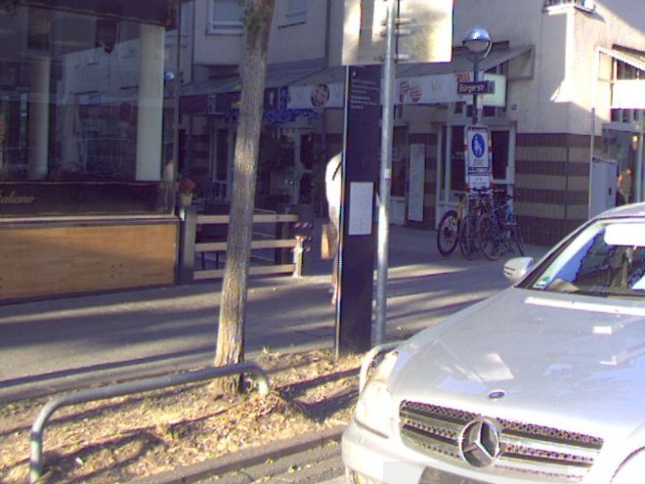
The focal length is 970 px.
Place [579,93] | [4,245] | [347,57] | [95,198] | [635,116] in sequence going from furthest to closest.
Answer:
[635,116]
[579,93]
[95,198]
[4,245]
[347,57]

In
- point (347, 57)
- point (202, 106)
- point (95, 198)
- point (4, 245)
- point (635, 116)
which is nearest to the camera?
point (347, 57)

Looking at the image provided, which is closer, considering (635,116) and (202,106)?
(635,116)

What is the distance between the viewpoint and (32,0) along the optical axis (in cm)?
908

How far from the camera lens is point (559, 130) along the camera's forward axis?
1734 centimetres

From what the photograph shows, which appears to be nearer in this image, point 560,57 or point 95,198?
point 95,198

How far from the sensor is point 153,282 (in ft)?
34.0

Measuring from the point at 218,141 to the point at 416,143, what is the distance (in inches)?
412

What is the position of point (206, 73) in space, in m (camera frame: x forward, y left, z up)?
(29.82, 3.58, 5.04)

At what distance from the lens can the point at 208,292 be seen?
10.3 m

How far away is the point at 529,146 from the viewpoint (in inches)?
709

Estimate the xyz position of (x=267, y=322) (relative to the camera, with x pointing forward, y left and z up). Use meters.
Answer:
(9.00, 0.50, -0.70)

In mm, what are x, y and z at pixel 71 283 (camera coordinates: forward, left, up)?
(9689, 2475, -378)

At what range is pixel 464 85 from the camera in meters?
15.6

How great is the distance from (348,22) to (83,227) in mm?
3913

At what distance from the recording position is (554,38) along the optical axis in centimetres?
1737

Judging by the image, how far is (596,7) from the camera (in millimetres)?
17464

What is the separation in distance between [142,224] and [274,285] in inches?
67.1

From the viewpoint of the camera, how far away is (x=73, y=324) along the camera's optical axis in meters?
8.31

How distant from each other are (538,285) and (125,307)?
5.32m

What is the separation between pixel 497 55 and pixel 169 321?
12102 mm

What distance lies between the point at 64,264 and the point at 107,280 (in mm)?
532

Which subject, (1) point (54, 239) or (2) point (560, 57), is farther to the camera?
(2) point (560, 57)
